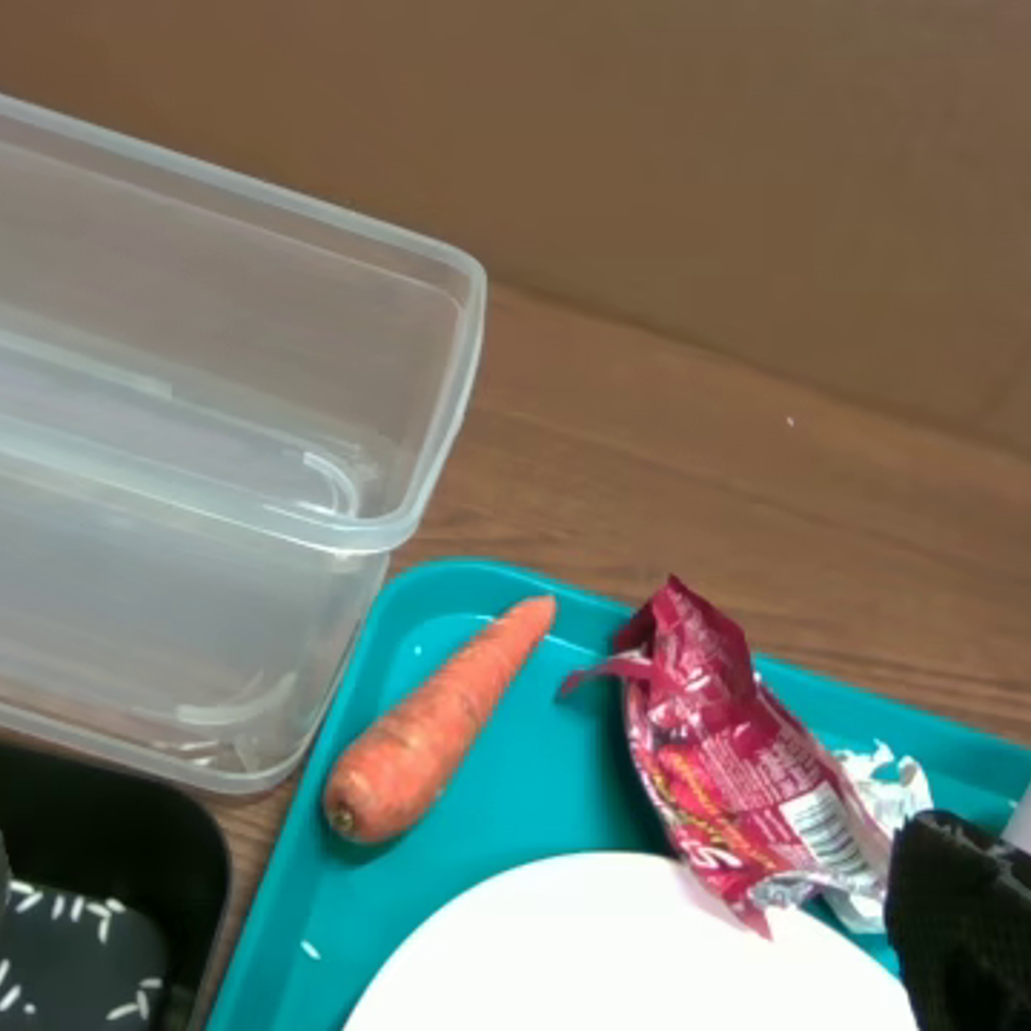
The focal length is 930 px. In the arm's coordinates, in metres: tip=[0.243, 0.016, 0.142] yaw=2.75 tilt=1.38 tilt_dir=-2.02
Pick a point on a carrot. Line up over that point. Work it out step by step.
Carrot: at (393, 771)
Where the gripper would land: below the image
Gap right in the image: about 0.023 m
Gap up in the image: about 0.102 m
Image right, in the arm's axes = (cos(yaw), sin(yaw)) = (cos(2.75), sin(2.75)) = (-0.924, 0.382)
Image up, in the arm's axes = (-sin(yaw), cos(yaw)) = (-0.382, -0.924)
Move = gap right * image right + gap up * image up = 0.023 * (-0.924, 0.382) + 0.102 * (-0.382, -0.924) = (-0.060, -0.085) m
Goal = tip + move = (0.243, 0.016) + (-0.060, -0.085) = (0.183, -0.069) m
Length of the move = sqrt((-0.060)^2 + (-0.085)^2) = 0.104 m
Lined up before moving (within 0.02 m)? 0.104 >= 0.02, so no
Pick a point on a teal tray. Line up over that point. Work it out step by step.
Teal tray: at (545, 797)
Where the gripper would land: below the image
Gap right in the image: about 0.079 m
Gap up in the image: about 0.126 m
Image right, in the arm's axes = (cos(yaw), sin(yaw)) = (cos(2.75), sin(2.75)) = (-0.924, 0.382)
Image up, in the arm's axes = (-sin(yaw), cos(yaw)) = (-0.382, -0.924)
Move = gap right * image right + gap up * image up = 0.079 * (-0.924, 0.382) + 0.126 * (-0.382, -0.924) = (-0.121, -0.086) m
Goal = tip + move = (0.243, 0.016) + (-0.121, -0.086) = (0.122, -0.070) m
Length of the move = sqrt((-0.121)^2 + (-0.086)^2) = 0.148 m
Lined up before moving (within 0.02 m)? 0.148 >= 0.02, so no
